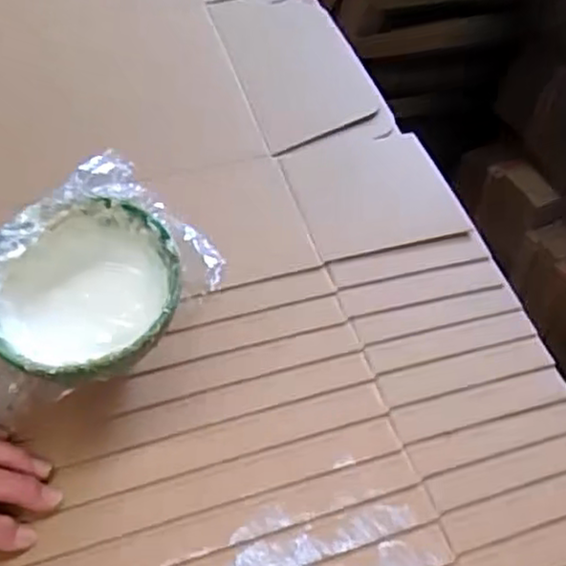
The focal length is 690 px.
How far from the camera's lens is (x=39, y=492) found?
0.438m

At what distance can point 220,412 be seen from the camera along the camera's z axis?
482mm

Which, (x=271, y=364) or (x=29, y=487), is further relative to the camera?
(x=271, y=364)

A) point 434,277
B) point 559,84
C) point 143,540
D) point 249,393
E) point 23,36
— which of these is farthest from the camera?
point 559,84

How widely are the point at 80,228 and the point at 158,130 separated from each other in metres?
0.524

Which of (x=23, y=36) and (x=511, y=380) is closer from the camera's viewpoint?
(x=511, y=380)

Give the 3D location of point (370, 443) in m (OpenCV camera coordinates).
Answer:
(0.059, 0.108, 0.474)

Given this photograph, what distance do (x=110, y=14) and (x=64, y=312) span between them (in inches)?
19.86

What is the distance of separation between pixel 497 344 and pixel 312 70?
553mm

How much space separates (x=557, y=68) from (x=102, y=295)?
0.872 m

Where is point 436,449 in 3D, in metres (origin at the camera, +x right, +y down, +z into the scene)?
(0.104, 0.112, 0.473)

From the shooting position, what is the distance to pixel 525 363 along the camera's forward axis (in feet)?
1.694

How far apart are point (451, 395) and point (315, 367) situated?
0.326ft

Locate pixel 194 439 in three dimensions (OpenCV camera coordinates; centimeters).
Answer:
(-5.9, 10.4, 47.0)

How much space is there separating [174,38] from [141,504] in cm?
60.9

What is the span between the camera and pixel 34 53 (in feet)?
3.032

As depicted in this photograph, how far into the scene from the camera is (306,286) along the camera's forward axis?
53.8 centimetres

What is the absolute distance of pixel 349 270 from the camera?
55.0 cm

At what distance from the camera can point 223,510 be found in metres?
0.445

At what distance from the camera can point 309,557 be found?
16.98 inches

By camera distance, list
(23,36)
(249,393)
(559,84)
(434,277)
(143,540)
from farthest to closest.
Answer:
(559,84)
(23,36)
(434,277)
(249,393)
(143,540)

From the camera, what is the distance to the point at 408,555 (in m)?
0.436
